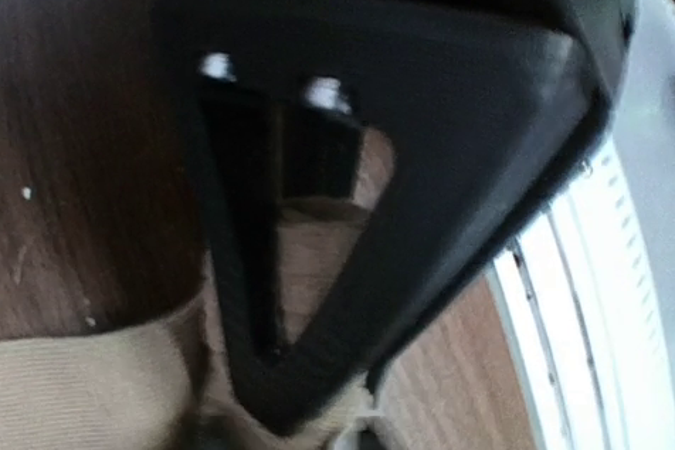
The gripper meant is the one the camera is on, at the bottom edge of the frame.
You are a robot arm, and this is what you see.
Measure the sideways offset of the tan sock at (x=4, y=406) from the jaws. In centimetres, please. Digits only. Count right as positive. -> -6
